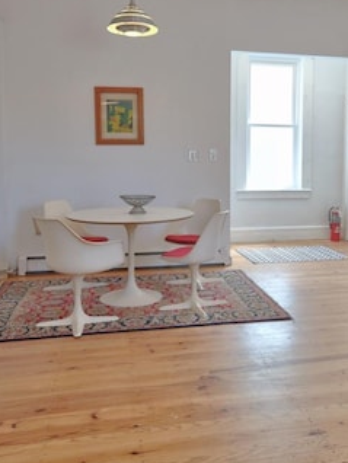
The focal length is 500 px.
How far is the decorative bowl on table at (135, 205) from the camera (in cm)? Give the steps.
Opposite edges: (118, 196), (155, 196)
True size ~ 29.7 cm
Size in the image = 155 - 118 = 37 px
Depth = focal length * true size / size in the image = 500 * 29.7 / 37 = 401.4 cm
